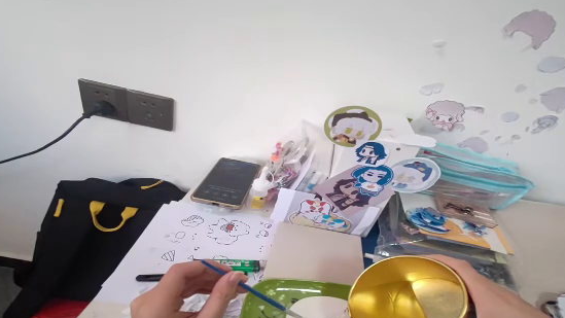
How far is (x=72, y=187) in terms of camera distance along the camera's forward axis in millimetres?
737

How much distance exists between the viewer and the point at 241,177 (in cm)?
56.8

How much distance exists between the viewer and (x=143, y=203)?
725 mm

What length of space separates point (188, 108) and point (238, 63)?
0.172m

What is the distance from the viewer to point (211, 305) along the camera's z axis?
225 millimetres

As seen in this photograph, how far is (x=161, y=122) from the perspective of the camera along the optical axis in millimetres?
675

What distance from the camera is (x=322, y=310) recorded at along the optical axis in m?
0.327

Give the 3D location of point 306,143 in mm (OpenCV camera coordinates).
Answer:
(43, -33, 592)

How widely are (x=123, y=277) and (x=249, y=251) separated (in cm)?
16.0

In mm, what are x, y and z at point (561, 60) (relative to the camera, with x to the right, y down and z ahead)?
(427, -196, 517)

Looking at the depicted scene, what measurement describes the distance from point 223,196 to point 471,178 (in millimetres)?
405

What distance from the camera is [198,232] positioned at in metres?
0.469

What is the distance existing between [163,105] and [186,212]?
0.291 metres

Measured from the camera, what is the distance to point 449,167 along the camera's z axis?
1.636ft

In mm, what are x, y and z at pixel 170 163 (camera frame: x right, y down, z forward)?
(-262, 21, 783)

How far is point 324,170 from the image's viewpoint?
471 mm

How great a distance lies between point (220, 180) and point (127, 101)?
0.285 m
